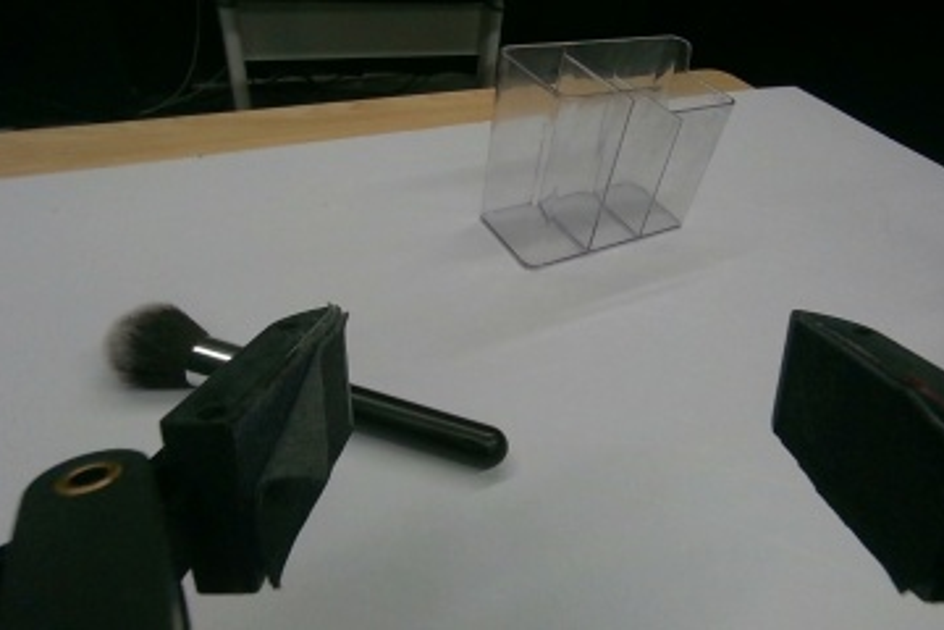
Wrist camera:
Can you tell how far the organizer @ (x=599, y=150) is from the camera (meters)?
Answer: I'd say 0.286 m.
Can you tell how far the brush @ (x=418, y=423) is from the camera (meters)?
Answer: I'd say 0.221 m.
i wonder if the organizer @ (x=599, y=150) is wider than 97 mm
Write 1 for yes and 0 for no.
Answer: 1
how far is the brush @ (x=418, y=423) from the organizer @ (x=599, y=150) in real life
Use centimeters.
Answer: Estimated: 16.2 cm.
